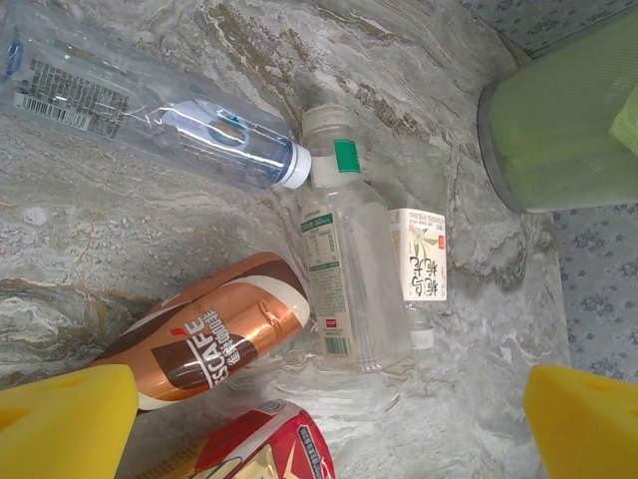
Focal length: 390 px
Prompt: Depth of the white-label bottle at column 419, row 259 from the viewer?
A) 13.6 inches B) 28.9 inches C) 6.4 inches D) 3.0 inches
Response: A

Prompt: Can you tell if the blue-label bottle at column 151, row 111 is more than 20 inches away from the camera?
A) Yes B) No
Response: B

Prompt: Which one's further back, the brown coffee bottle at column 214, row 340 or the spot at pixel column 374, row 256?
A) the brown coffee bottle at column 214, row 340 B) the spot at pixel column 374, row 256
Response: B

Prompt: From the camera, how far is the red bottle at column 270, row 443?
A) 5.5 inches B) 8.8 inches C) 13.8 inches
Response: B

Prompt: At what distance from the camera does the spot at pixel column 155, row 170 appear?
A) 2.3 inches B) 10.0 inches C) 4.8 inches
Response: B

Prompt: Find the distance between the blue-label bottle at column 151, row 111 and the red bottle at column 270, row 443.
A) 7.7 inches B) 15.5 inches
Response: A

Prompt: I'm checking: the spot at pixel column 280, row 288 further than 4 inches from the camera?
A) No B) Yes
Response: B

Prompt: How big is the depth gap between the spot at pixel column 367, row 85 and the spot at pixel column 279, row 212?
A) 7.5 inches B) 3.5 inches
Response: B

